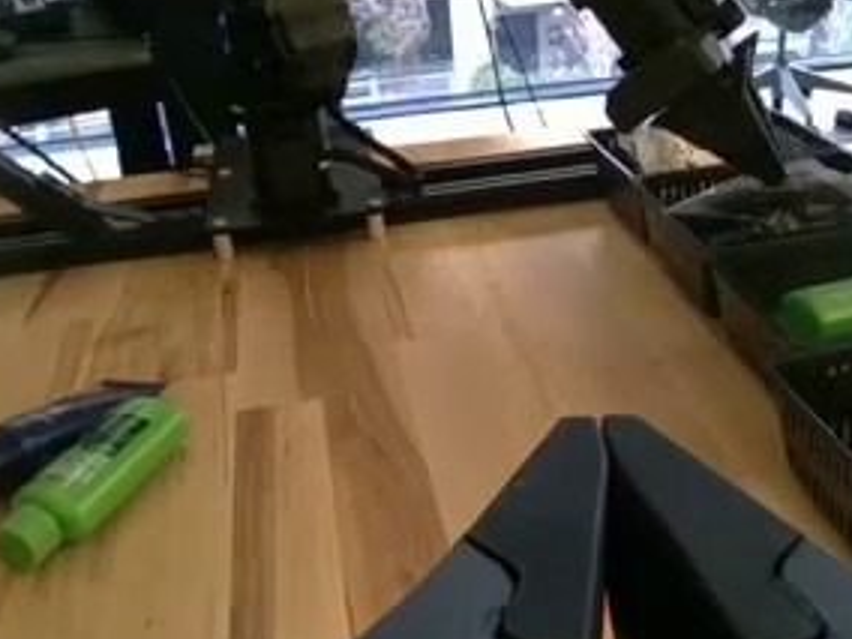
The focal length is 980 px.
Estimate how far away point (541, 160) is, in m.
0.784
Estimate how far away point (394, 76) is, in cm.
356.9
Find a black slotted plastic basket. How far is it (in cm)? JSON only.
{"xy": [643, 196], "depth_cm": 63.0}
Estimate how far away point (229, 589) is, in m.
0.384
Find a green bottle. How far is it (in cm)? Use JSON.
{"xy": [97, 475], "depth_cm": 41.7}
